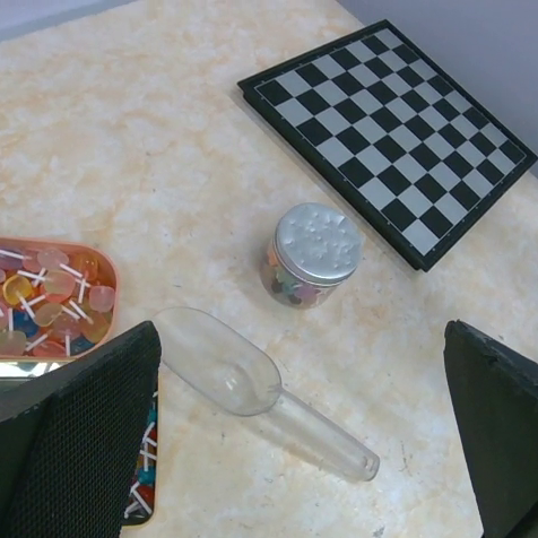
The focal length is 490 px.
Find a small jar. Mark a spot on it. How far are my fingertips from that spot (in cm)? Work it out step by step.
Where the fingertips would meet: pixel (301, 335), depth ≈ 14.9 cm
Small jar: pixel (312, 259), depth ≈ 44.1 cm
Ahead = object depth − fingertip depth = 44.1 − 14.9 = 29.2 cm
Right of the fingertips ≈ 1.0 cm
Down from the fingertips ≈ -3.0 cm
Distance = √(ahead² + right² + down²) = √(29.2² + 1.0² + (-3.0)²) = 29.4 cm
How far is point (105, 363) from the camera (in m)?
0.108
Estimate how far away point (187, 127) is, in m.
0.558
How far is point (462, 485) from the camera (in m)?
0.462
